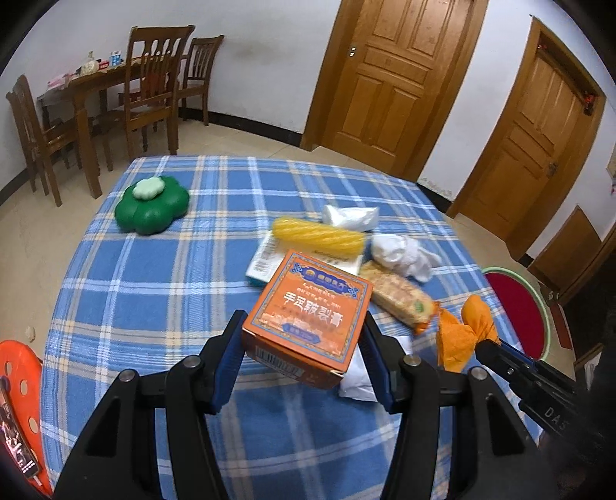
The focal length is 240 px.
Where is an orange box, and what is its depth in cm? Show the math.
Pixel: (302, 329)
Edge pixels: (258, 299), (357, 341)
Apparent span = sqrt((357 - 258)**2 + (341 - 299)**2) = 108 px
Physical span ~ 4.3 cm
Depth = focal length * physical span / apparent span = 240 * 4.3 / 108 = 9.6 cm
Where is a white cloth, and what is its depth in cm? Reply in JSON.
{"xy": [400, 254], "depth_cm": 22.7}
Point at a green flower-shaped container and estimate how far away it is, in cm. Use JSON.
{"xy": [153, 215], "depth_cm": 20.7}
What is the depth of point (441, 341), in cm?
14.7
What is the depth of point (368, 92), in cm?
150.9
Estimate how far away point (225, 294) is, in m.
0.196
